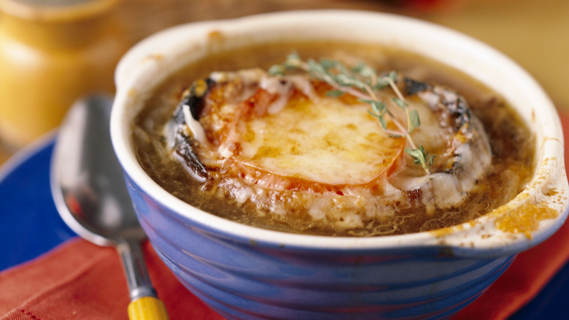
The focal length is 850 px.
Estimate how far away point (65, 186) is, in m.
0.268
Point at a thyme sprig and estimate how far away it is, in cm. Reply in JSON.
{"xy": [366, 93], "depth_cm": 23.4}
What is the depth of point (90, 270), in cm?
23.9
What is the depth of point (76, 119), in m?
0.292
